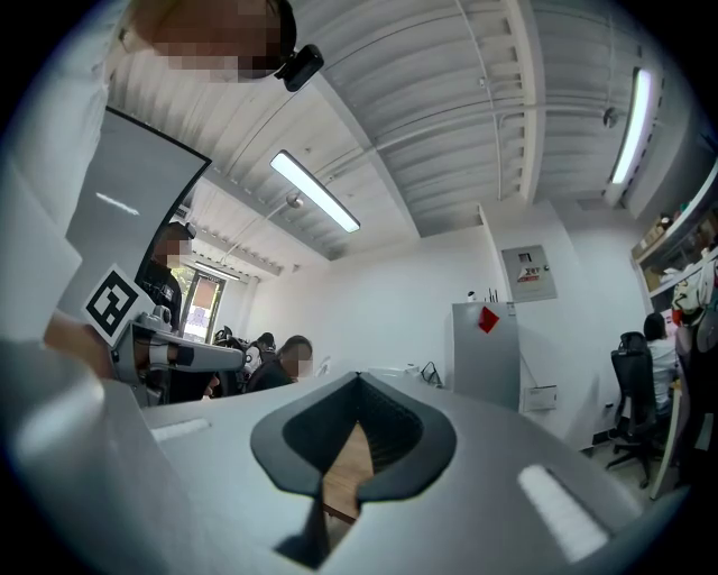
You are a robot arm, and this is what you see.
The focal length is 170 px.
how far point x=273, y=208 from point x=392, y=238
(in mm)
roughly 1928 millimeters

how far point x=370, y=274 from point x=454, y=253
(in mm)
roughly 1265 millimeters

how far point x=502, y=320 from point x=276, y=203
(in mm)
roughly 2942 millimeters

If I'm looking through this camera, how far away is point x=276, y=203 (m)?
roughly 2.18 meters

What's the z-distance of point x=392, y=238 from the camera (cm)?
roughly 273 centimeters

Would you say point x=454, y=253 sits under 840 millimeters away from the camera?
nope

